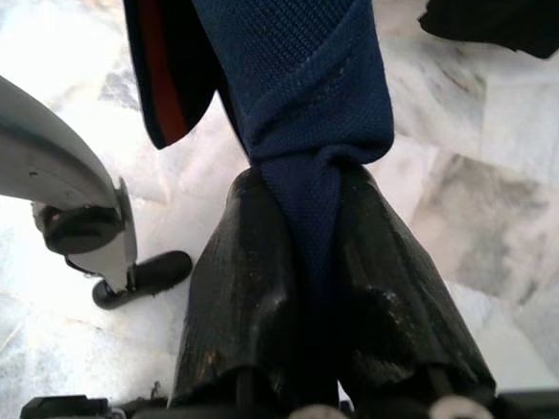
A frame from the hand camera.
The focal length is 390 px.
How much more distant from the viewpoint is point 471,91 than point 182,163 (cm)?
13.8
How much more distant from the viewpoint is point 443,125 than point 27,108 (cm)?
62.4
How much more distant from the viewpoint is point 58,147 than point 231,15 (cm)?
27.0
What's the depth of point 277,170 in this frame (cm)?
7.3
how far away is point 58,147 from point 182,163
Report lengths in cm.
49.8
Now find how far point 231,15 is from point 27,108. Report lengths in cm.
31.7
